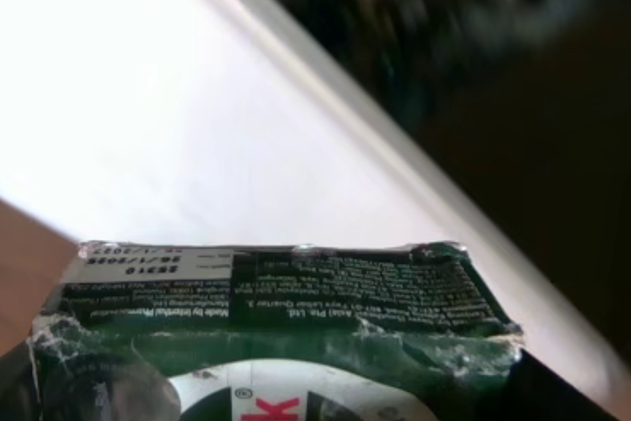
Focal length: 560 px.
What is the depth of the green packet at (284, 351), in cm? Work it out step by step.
True size: about 6.1 cm
Edges: (31, 351), (519, 351)
Apparent size = 519 - 31 = 488 px
Distance from the camera = focal length * true size / apparent size = 560 * 6.1 / 488 = 7.0 cm
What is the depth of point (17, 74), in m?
0.515
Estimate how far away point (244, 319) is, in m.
0.068
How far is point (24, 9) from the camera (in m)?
0.470
